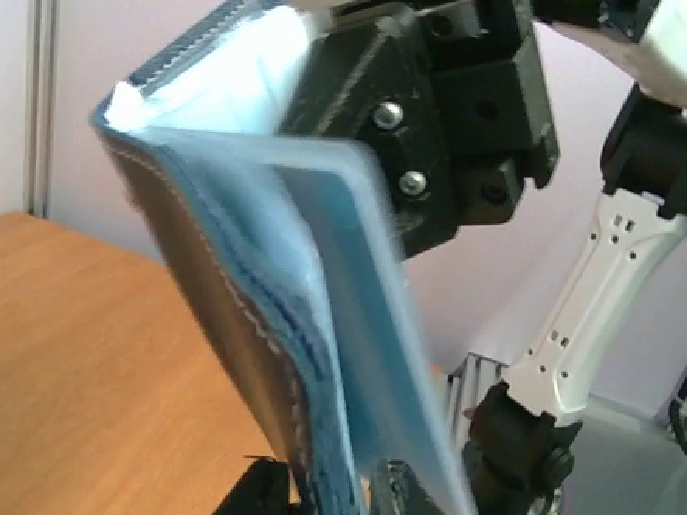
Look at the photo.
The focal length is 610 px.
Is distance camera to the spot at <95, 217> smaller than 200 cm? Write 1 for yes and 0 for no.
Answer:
1
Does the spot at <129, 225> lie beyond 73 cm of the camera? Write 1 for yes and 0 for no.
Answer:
1
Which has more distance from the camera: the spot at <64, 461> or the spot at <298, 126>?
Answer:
spot at <64, 461>
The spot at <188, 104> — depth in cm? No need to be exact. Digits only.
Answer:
12
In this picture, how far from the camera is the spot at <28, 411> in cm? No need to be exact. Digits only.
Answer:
56
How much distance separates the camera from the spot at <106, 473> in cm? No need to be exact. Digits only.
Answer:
52
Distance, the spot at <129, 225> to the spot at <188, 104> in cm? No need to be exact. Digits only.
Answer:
87
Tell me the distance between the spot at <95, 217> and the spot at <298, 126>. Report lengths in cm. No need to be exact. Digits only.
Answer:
89
